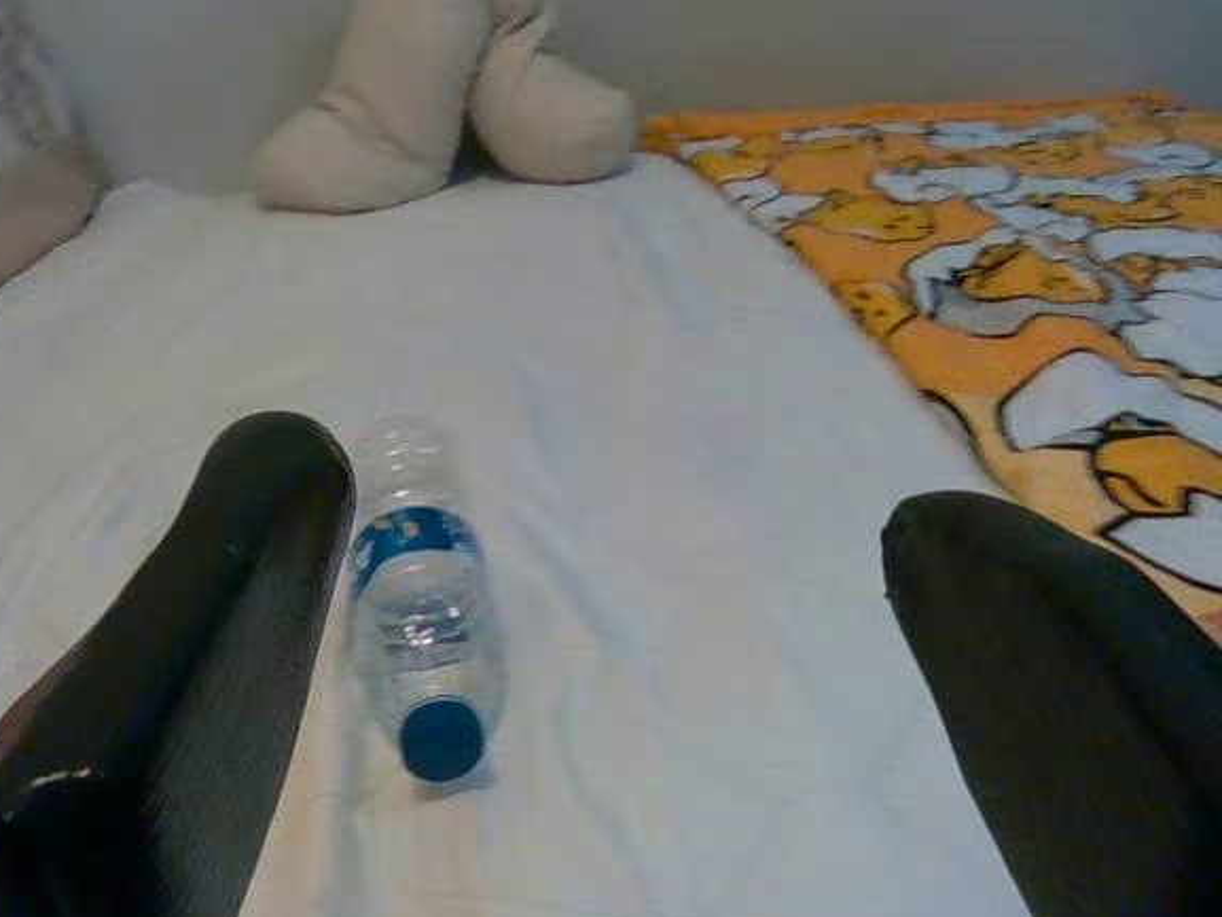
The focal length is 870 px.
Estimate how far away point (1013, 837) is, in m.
0.080
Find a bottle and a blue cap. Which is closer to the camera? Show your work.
Bottle: pixel (424, 623), depth ≈ 34.4 cm
Blue cap: pixel (443, 729), depth ≈ 31.1 cm
Compare the depths: 31.1 < 34.4
Answer: blue cap
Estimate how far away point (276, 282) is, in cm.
81.1
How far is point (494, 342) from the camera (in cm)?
66.7
